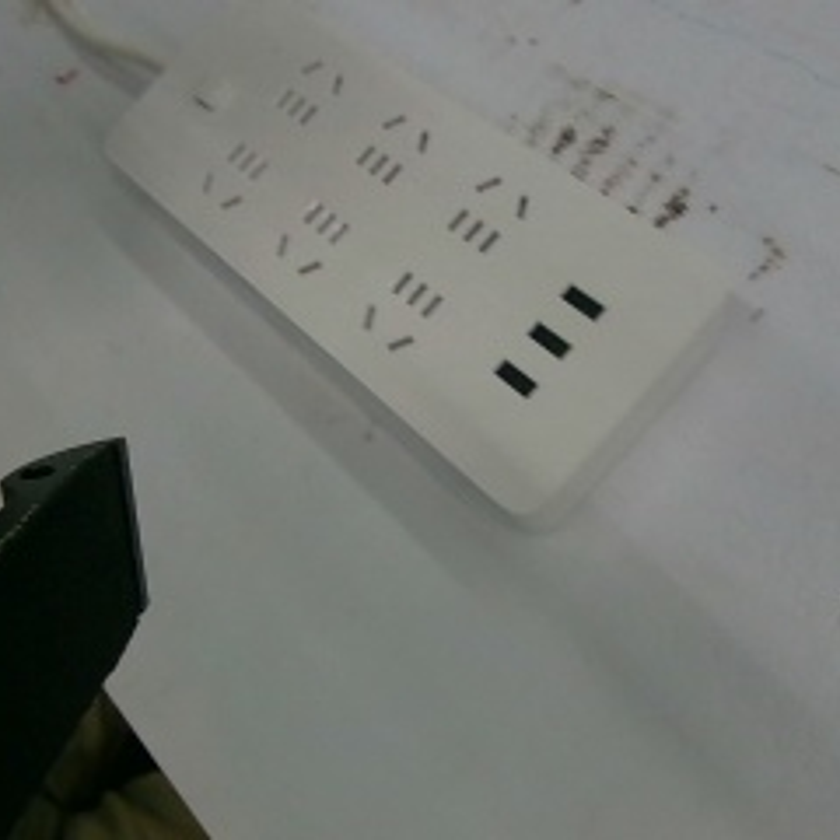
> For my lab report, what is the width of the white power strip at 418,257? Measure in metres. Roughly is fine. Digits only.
0.08
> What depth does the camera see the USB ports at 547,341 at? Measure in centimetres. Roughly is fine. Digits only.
21
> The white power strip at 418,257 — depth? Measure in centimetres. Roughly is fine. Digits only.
23
